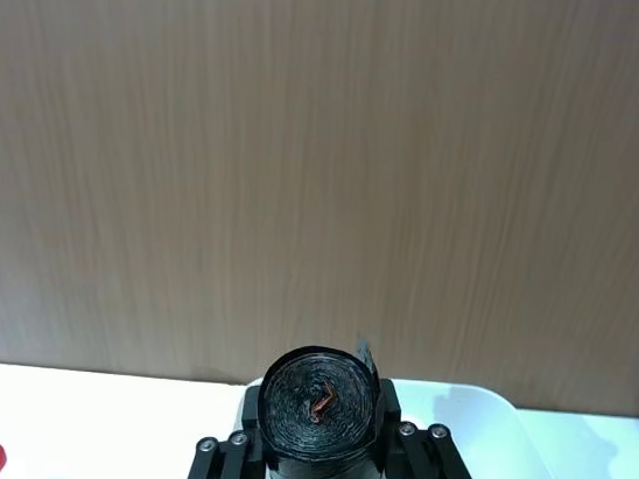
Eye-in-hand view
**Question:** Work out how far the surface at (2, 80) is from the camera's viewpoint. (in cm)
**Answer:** It's about 36.6 cm away.

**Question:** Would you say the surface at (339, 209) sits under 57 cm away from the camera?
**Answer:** Yes

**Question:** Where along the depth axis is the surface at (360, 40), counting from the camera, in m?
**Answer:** Around 0.340 m.

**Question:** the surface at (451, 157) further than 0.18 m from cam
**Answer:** Yes

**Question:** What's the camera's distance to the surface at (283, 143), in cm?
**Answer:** 37.5 cm from the camera.

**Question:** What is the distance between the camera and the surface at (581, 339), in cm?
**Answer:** Depth: 43.4 cm.

